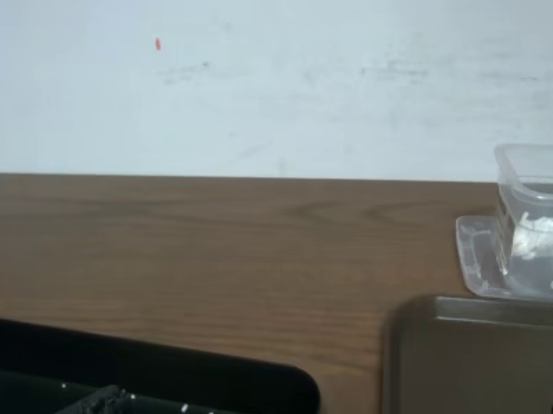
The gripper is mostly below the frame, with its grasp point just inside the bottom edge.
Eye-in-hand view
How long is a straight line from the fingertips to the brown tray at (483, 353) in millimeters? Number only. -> 270
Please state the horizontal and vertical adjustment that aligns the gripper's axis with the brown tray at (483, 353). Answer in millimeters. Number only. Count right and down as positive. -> [106, 148]
